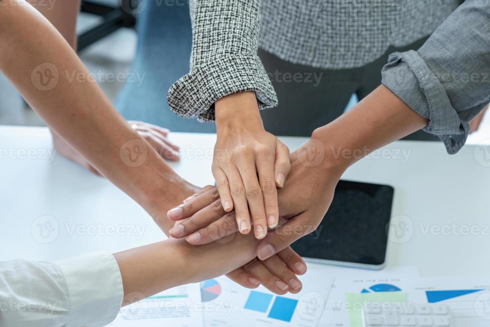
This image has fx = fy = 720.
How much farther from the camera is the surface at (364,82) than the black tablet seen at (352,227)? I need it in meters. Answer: 0.208
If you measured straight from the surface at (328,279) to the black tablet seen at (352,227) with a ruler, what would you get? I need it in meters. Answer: 0.100
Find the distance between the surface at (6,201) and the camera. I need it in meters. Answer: 1.052
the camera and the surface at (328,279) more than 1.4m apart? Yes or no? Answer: no
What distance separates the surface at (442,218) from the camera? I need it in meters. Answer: 1.066
